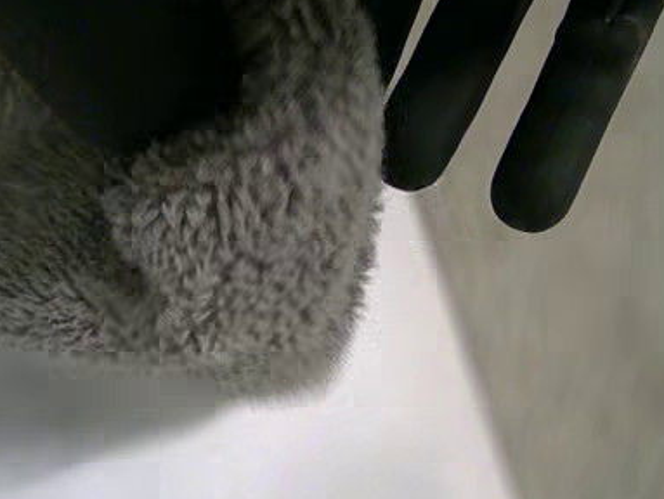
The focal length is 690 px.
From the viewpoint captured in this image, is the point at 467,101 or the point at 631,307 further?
the point at 631,307

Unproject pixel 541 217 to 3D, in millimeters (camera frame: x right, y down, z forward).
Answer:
(39, -6, 128)

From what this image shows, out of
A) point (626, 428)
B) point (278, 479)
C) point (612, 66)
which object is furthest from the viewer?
point (626, 428)

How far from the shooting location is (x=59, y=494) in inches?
8.66

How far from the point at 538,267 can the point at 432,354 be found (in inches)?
5.99

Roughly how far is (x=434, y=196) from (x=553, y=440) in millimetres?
261

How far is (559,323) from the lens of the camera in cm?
65.6

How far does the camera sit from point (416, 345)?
557 millimetres

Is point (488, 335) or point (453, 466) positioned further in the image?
point (488, 335)

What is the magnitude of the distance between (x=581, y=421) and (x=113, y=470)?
521 millimetres

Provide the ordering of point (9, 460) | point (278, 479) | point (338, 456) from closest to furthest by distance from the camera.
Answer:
1. point (9, 460)
2. point (278, 479)
3. point (338, 456)

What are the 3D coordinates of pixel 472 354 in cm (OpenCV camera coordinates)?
(14.0, 10.4, 69.1)

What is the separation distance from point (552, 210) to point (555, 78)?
0.024 metres

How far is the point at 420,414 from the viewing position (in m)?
0.514

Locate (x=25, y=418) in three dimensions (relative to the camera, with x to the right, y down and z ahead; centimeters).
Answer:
(-9.7, 5.3, 21.6)

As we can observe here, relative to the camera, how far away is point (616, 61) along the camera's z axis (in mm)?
120

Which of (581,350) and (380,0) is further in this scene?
(581,350)

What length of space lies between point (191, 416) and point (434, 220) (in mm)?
452

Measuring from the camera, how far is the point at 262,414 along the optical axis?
333 mm

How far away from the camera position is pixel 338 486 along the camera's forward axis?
376mm

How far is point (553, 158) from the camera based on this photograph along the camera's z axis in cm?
12.4

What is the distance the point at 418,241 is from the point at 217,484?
1.334 feet

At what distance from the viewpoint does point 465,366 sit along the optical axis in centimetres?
66.7
